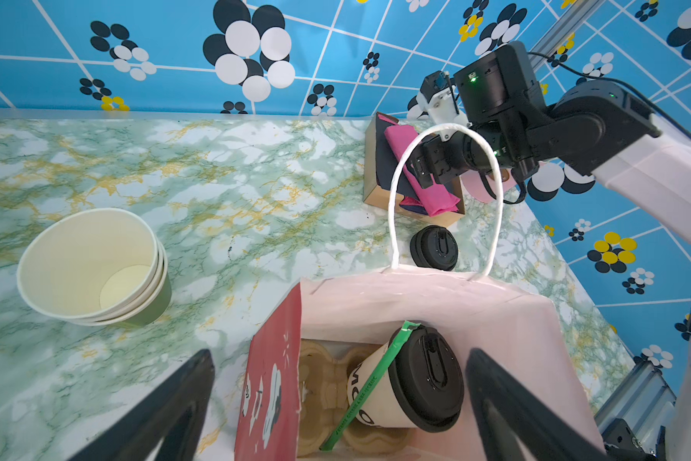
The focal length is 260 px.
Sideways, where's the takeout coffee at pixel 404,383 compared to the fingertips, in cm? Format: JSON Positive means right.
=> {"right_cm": 6.2}
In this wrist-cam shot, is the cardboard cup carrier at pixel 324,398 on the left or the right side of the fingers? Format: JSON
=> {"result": "left"}
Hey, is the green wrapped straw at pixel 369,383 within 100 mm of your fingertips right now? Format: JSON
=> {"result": false}
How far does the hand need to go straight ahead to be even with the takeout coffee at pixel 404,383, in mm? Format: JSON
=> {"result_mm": 84}
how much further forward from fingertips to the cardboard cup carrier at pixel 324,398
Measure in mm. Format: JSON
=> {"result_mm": 123}
